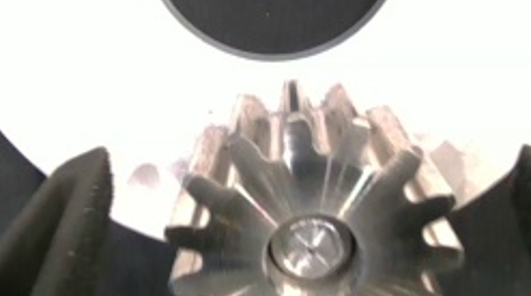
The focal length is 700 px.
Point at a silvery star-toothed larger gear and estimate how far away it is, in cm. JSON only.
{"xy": [312, 234], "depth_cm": 11.3}
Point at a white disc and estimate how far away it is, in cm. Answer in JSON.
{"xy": [480, 48], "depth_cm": 13.7}
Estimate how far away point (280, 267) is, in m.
0.12
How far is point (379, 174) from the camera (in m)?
0.11
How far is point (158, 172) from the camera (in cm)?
14.8
